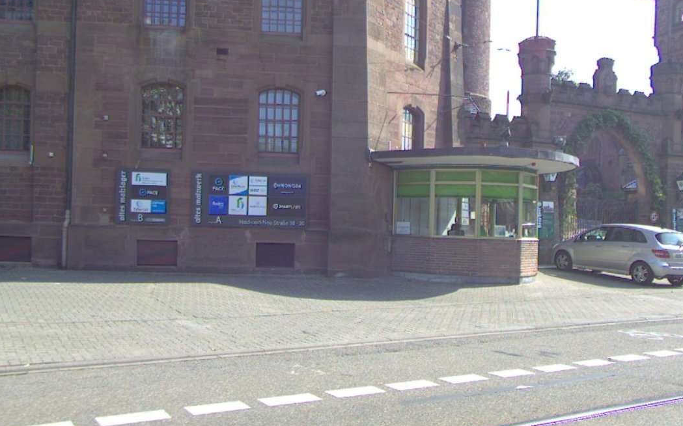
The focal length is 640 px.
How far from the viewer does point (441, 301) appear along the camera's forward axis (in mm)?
12904

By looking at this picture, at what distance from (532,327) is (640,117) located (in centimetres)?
1774

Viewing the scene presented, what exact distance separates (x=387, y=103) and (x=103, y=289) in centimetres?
940

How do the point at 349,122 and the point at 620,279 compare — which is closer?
the point at 349,122

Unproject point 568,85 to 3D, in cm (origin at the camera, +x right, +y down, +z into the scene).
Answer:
(812, -439, 2345)

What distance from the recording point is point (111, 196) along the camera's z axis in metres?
15.9

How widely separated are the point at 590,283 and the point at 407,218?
196 inches

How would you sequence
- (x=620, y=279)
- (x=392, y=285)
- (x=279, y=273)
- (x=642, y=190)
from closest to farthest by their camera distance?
(x=392, y=285) < (x=279, y=273) < (x=620, y=279) < (x=642, y=190)

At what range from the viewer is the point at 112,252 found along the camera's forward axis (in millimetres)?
15911

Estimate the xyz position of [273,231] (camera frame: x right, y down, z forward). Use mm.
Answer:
(-1773, 472, 16472)

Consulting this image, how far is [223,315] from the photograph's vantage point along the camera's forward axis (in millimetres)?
10261

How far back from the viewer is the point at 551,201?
22640mm

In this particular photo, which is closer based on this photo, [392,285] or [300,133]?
[392,285]

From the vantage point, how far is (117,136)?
1593 centimetres

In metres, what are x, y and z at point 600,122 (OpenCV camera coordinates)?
(9.45, -3.18, 23.93)

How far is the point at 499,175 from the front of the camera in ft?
53.7

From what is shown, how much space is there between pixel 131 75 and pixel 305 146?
4.69 meters

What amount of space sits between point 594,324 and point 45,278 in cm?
1051

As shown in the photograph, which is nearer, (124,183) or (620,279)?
(124,183)

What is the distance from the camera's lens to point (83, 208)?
52.0 feet

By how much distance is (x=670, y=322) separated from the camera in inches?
436

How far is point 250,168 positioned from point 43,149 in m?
5.19

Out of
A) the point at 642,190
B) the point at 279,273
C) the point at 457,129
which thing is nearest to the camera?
the point at 279,273
